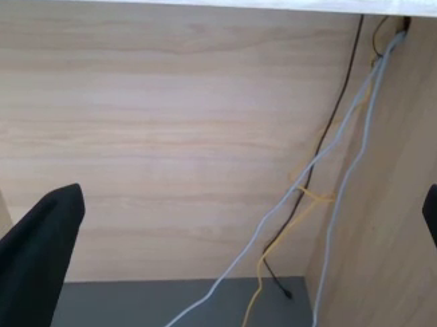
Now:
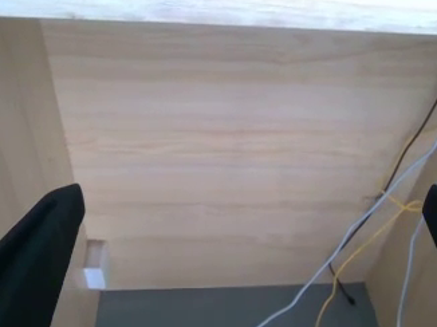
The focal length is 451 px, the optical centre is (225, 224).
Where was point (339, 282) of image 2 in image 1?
[274, 275]
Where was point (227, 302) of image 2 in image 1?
[162, 294]
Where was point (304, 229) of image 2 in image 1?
[233, 222]
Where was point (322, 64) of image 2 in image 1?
[220, 55]
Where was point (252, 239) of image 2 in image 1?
[181, 231]
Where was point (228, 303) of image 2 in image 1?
[164, 295]
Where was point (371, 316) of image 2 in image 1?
[307, 311]
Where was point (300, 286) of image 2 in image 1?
[239, 279]
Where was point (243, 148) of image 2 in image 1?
[155, 138]
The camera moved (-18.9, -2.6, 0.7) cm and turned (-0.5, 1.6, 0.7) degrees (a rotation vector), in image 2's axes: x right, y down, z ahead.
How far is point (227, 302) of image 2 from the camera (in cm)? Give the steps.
In image 1: (162, 294)
Lens distortion: small
Corrected for the turn = (162, 294) rotated by (0.5, -1.6, -0.7) degrees = (150, 291)
Shift in x = 150 - 227 = -77 px
Pixels from centre = 150 - 225 = -75 px
Depth = (focal length × move right - pixels from centre × move ahead) / shift = (451 × (-18.9) - (-75) × 0.7) / (-77) = (-8523.9 - (-52.5)) / (-77) = -8471.4 / (-77) = 110.0 cm
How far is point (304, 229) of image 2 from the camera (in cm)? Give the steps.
In image 1: (233, 222)
Lens distortion: small
Corrected for the turn = (233, 222) rotated by (0.5, -1.6, -0.7) degrees = (220, 218)
Shift in x = 220 - 304 = -84 px
Pixels from centre = 220 - 225 = -5 px
Depth = (focal length × move right - pixels from centre × move ahead) / shift = (451 × (-18.9) - (-5) × 0.7) / (-84) = (-8523.9 - (-3.5)) / (-84) = -8520.4 / (-84) = 101.4 cm
